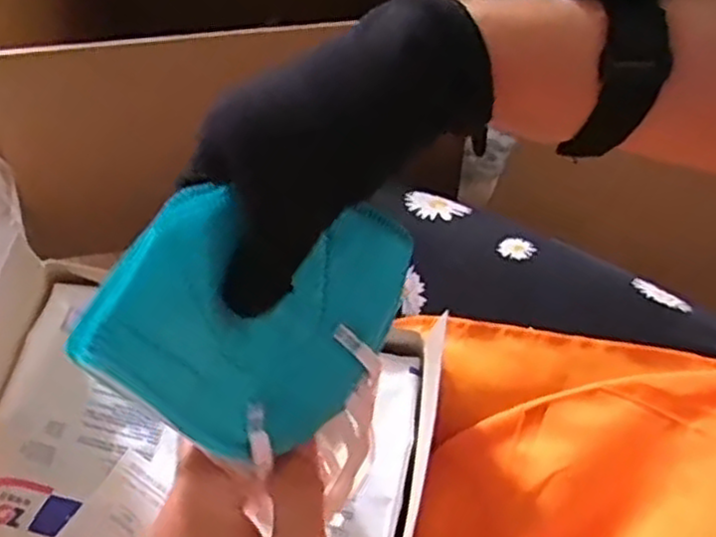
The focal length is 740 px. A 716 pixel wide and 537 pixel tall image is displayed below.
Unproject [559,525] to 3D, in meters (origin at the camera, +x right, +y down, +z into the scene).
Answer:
(0.109, 0.139, 0.405)

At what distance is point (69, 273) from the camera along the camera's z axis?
49.8 centimetres

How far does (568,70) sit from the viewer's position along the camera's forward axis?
0.984 ft

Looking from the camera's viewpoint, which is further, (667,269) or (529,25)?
(667,269)

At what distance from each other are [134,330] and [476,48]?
161 mm

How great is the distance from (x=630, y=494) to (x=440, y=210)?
0.733 feet

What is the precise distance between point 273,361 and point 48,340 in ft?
0.808

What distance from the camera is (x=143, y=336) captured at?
0.863ft

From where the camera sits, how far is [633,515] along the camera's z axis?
1.313 feet

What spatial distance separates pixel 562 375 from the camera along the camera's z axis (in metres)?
0.448

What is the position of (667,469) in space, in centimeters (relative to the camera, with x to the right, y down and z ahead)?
(16.8, 10.9, 40.9)

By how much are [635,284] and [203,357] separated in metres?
0.318

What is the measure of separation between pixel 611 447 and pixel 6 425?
14.05 inches

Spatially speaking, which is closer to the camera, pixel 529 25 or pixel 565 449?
pixel 529 25

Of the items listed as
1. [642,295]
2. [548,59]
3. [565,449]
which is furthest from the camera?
[642,295]

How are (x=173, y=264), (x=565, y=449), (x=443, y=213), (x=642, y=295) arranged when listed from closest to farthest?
(x=173, y=264)
(x=565, y=449)
(x=642, y=295)
(x=443, y=213)

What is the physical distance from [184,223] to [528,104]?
5.93 inches

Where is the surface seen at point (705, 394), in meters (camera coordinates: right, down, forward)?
(0.195, 0.071, 0.424)

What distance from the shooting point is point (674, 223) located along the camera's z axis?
54.2 centimetres

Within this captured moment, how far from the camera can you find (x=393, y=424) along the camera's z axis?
1.506ft

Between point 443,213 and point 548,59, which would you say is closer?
point 548,59

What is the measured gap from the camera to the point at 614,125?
0.317m

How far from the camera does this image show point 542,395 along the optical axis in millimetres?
448
